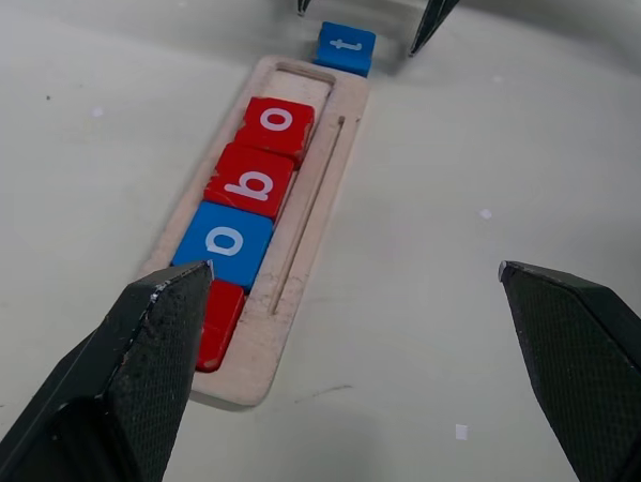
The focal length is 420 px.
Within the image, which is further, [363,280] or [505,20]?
[505,20]

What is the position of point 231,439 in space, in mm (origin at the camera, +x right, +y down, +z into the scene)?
(-28, 62, 131)

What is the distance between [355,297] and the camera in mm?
157

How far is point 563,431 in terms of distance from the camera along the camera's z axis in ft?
0.25

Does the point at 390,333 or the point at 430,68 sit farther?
the point at 430,68

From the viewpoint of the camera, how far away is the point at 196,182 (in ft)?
0.57

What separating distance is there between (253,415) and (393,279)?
0.231 ft

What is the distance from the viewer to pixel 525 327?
9.0cm

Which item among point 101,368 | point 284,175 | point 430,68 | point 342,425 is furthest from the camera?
point 430,68

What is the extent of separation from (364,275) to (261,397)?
0.06 metres

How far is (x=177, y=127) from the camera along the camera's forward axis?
0.629ft

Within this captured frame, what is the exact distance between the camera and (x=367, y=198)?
179mm

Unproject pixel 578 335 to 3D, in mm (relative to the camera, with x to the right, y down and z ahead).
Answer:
(45, 16, 73)

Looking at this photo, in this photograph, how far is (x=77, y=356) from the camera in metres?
0.06

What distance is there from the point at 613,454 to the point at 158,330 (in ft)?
0.24

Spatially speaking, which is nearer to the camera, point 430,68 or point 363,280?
point 363,280

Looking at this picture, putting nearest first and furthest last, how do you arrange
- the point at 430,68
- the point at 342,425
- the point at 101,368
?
1. the point at 101,368
2. the point at 342,425
3. the point at 430,68

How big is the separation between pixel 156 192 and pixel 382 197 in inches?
3.71

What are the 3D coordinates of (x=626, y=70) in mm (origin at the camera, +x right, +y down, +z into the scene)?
(176, -98, 241)

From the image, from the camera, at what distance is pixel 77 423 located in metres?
0.06

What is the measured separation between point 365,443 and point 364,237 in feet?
0.25

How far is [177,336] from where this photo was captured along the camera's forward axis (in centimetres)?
7.9

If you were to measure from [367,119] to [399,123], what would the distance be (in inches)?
0.61
